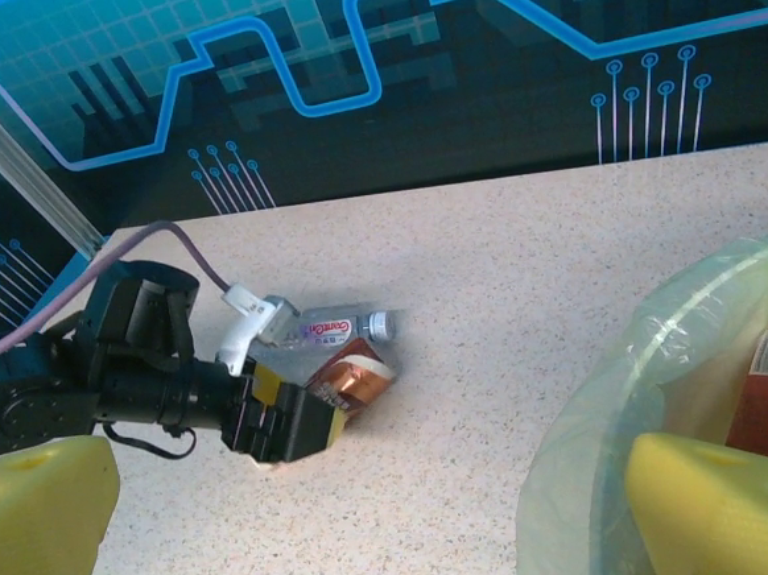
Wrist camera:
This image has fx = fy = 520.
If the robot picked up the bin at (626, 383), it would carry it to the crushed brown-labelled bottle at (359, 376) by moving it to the left in the frame.
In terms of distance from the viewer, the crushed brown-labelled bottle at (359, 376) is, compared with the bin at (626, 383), farther.
